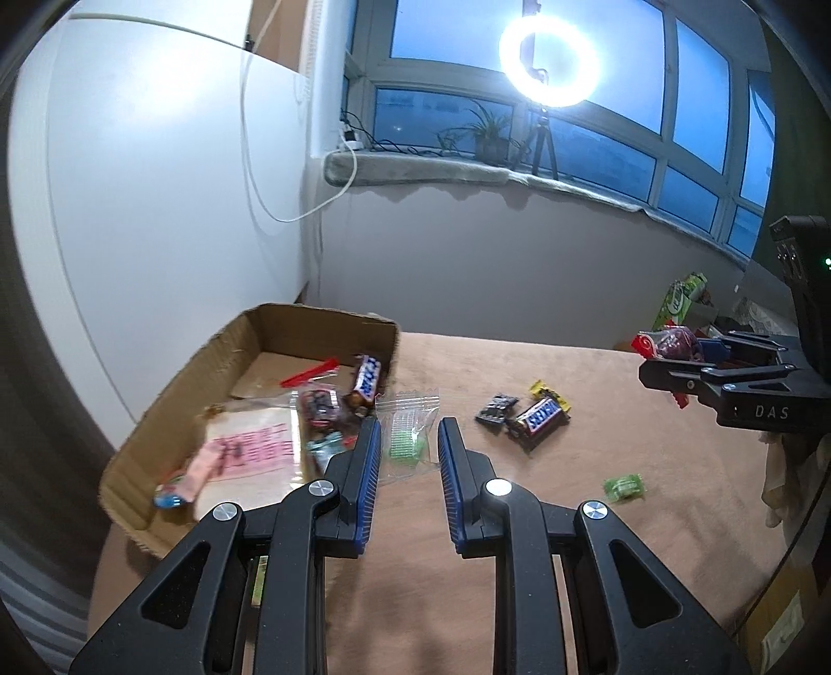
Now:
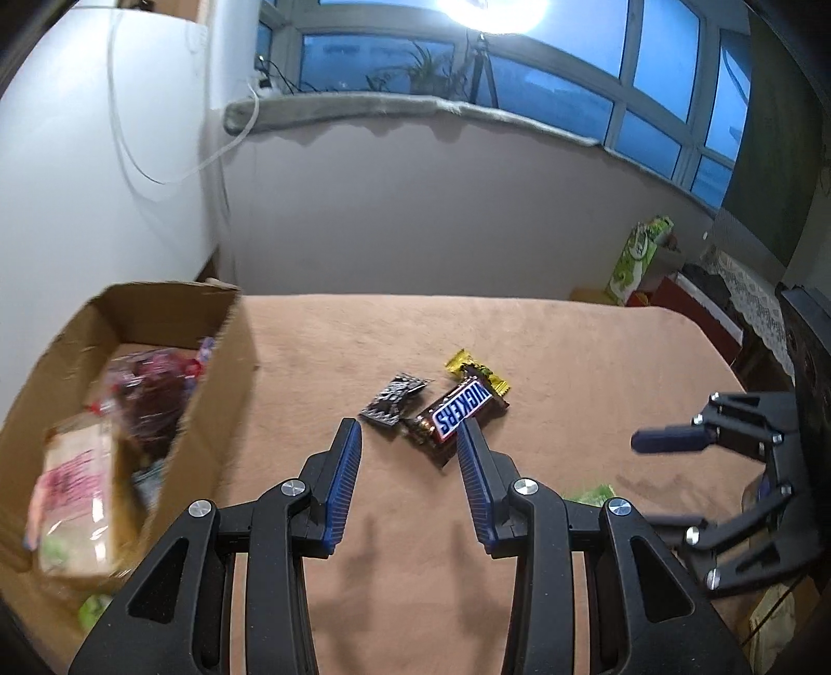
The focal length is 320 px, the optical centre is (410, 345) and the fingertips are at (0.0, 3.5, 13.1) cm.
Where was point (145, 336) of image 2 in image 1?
[289, 348]
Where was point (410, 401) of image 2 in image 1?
[508, 410]
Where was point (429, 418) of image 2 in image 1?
[523, 419]
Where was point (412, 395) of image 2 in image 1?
[509, 406]
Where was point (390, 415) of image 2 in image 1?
[497, 417]
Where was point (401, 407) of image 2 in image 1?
[504, 412]
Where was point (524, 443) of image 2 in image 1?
[579, 444]
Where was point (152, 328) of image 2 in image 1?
[299, 343]
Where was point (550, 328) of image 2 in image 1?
[597, 369]
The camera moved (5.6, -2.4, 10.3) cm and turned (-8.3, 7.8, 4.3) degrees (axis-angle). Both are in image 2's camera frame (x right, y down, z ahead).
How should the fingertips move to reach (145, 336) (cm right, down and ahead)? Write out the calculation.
Same point in image 1: (289, 348)
Lens distortion: too large to triangulate
Estimated depth ≈ 21.0 cm
Right of the camera ≈ -23.2 cm
Down from the camera ≈ -0.8 cm
Offset = (right, down, depth) − fingertips = (-23.2, -0.8, 21.0) − (0.0, 3.5, 13.1) = (-23.2, -4.3, 7.9) cm
Is that point where the fingertips would close? no
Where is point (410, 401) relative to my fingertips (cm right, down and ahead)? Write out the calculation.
Same point in image 1: (508, 410)
Lens distortion: too large to triangulate
Estimated depth ≈ 21.1 cm
Right of the camera = (x − centre x) × depth / focal length = (410 − 410) × 21.1 / 320 = 0.0 cm
Down from the camera = (y − centre y) × depth / focal length = (401 − 345) × 21.1 / 320 = 3.7 cm
Offset = (right, down, depth) − fingertips = (0.0, 3.7, 21.1) − (0.0, 3.5, 13.1) = (0.0, 0.2, 8.0) cm
Is that point where the fingertips would close? no
